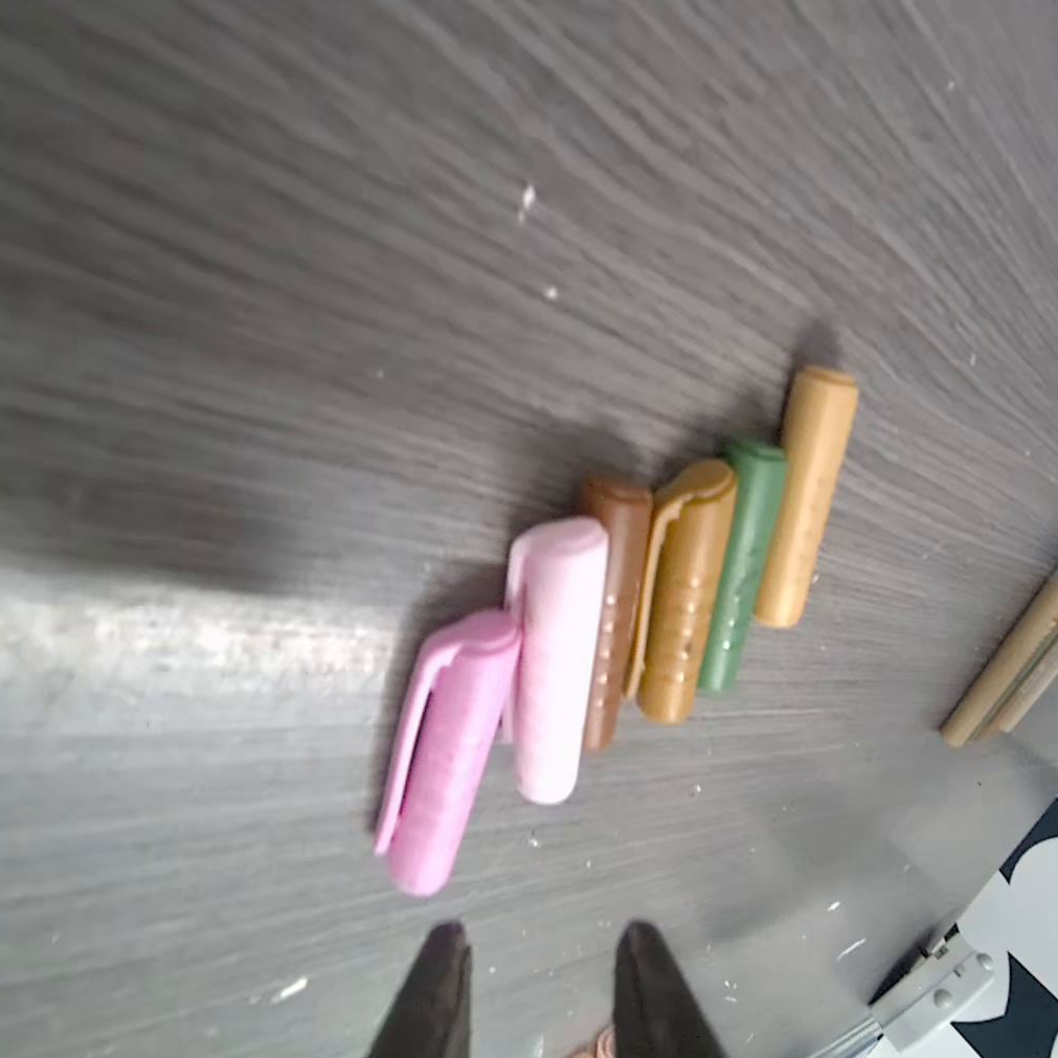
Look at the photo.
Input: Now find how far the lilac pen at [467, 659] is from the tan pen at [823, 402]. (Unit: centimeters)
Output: ~8.1 centimeters
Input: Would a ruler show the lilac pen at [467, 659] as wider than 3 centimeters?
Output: no
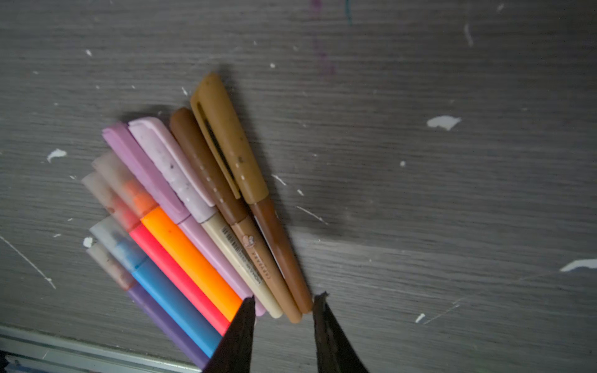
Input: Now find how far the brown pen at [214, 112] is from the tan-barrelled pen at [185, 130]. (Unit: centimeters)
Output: ~1.7 centimeters
